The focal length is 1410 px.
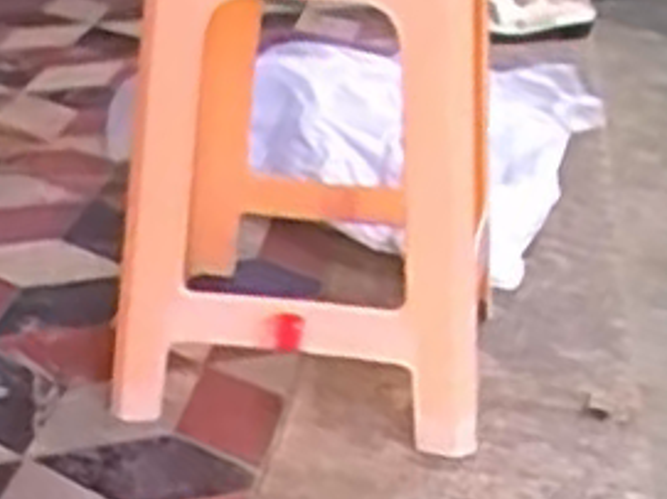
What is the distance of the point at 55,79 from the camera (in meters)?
2.099

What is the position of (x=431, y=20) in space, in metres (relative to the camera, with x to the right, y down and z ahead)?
(0.070, -0.165, 1.043)

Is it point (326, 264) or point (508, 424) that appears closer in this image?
point (508, 424)

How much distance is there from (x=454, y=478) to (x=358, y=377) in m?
0.162

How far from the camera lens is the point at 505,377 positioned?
4.520 ft

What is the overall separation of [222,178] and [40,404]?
0.320 m

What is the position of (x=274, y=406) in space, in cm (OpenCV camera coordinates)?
(-5.6, 14.8, 131.9)

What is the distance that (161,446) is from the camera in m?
1.224

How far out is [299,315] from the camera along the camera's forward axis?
3.952 ft

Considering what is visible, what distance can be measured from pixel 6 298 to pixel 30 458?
328 millimetres

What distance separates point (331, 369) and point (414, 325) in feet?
0.440

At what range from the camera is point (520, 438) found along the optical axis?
126.2 centimetres

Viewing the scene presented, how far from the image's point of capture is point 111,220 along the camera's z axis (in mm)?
1634

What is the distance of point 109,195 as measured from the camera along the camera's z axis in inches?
68.45

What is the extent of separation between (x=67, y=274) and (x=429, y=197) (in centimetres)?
51.2

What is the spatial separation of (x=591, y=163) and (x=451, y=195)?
87.7 cm

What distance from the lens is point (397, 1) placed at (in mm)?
1044

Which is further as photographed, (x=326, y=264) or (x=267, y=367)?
(x=326, y=264)

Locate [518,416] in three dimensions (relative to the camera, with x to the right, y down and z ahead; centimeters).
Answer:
(16.9, 15.3, 129.4)

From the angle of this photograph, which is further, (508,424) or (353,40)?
(353,40)

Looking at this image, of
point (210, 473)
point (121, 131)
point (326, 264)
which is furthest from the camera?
point (121, 131)

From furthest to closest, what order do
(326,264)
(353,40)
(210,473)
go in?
(353,40) > (326,264) > (210,473)

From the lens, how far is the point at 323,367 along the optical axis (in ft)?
4.327
